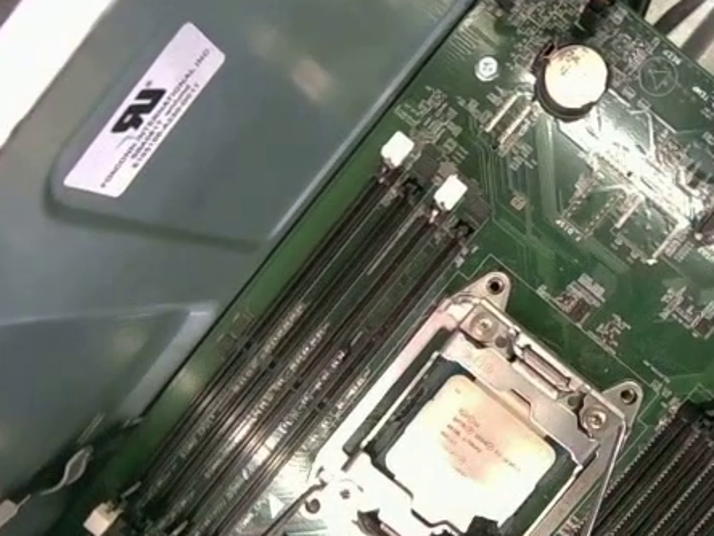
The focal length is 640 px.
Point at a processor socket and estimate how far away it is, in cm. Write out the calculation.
Location: (476, 427)
Edges: (382, 371), (564, 522)
Apparent size = √((564 − 382)² + (522 − 371)²) = 236 px
Actual size ≈ 7.7 cm
Distance from the camera = focal length × actual size ÷ apparent size = 640 × 7.7 ÷ 236 = 20.9 cm
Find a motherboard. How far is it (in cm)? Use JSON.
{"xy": [573, 292], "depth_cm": 20.7}
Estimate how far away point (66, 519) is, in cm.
21.6
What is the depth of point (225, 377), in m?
0.21
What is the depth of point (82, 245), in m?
0.11
